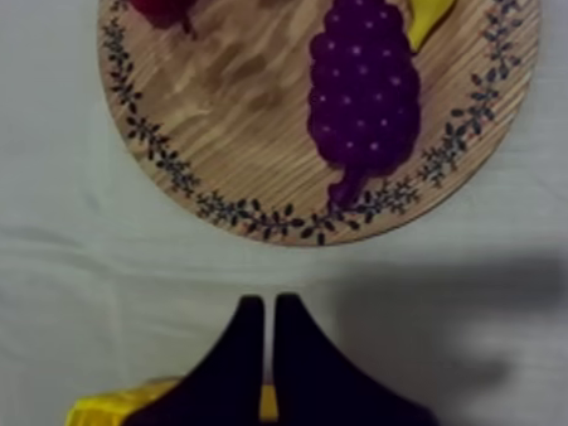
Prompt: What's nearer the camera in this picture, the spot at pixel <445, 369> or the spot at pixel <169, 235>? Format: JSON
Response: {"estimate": "spot at pixel <445, 369>"}

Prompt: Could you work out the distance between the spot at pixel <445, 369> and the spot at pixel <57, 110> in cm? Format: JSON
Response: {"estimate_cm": 38.8}

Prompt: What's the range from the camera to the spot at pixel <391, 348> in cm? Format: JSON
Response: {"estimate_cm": 32.4}

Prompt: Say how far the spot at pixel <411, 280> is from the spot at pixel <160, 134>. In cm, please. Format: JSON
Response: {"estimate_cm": 21.0}

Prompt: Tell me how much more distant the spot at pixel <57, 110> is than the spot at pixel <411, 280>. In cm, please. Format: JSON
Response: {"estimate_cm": 9.0}

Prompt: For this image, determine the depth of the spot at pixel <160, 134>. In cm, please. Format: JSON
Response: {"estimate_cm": 35.6}

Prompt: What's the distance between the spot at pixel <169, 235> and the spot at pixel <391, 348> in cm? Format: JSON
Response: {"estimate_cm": 18.9}

